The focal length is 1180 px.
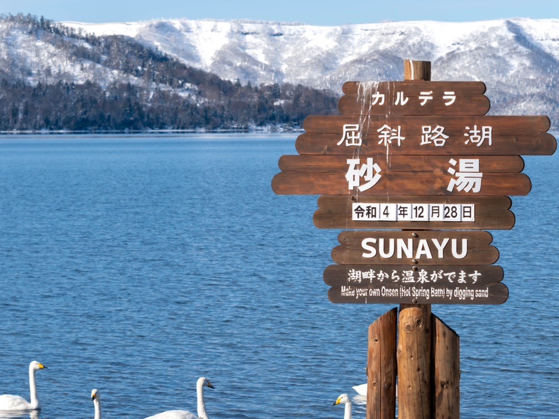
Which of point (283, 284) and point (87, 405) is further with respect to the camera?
point (283, 284)

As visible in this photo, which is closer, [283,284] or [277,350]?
[277,350]

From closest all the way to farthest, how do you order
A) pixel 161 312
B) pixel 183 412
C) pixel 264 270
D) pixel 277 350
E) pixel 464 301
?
pixel 464 301 < pixel 183 412 < pixel 277 350 < pixel 161 312 < pixel 264 270

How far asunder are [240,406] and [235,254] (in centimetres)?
3391

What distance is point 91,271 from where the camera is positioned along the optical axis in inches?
2115

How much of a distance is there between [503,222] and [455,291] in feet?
2.56

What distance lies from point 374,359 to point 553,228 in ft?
214

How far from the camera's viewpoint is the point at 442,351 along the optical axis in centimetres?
1101

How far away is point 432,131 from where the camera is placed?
11127 mm

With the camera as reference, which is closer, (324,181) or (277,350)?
(324,181)

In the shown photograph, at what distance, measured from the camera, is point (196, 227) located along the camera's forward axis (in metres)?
77.4

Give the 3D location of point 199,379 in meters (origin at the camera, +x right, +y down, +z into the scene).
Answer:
(-1.64, 3.52, 24.32)

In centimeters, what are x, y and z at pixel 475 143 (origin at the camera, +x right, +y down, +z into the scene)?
(183, -62, 1109)

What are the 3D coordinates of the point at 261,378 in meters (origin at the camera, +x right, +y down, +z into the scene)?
(-0.46, 4.26, 29.80)

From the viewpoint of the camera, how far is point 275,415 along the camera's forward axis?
25551 millimetres

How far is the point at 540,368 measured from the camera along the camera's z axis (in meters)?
30.8

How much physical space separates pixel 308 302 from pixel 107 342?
10092mm

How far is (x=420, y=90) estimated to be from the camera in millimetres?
11194

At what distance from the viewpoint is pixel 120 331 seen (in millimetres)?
37291

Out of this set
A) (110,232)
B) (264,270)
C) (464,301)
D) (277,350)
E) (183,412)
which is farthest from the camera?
(110,232)

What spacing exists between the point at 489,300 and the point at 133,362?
2238 centimetres

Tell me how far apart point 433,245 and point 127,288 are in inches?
1481

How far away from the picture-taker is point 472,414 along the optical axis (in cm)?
2575
